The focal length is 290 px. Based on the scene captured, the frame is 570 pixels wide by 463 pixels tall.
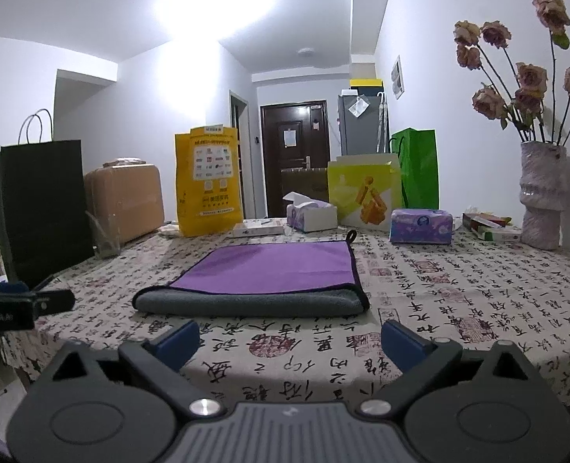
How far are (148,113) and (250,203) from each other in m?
2.07

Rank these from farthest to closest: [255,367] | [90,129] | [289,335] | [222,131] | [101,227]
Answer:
[90,129], [222,131], [101,227], [289,335], [255,367]

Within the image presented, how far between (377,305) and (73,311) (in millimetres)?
429

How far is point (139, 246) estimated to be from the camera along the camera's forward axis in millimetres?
730

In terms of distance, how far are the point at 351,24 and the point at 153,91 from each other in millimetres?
2396

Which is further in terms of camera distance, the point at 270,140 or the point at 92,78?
the point at 270,140

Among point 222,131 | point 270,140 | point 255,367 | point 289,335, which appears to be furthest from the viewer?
point 270,140

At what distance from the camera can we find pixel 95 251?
67.9 cm

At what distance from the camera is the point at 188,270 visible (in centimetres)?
49.2

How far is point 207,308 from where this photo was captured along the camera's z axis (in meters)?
0.33

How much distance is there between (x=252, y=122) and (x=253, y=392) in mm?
4878

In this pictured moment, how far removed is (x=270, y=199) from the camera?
5.18 metres

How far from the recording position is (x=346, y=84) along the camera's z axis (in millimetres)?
4516

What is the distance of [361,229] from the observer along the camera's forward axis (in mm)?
740

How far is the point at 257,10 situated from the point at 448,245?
3155 mm

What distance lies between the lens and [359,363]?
0.22 m

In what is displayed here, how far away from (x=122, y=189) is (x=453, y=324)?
83.2 cm

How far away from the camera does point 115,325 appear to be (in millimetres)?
304

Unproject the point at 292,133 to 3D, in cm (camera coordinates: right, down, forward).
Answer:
(13.0, -174.0, 492.6)

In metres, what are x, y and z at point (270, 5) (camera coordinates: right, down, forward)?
(-0.168, -2.386, 2.360)

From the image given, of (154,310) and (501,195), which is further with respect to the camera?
(501,195)

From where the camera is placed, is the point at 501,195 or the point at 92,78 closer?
the point at 501,195

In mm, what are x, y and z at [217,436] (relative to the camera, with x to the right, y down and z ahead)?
(-13, 38, 43)
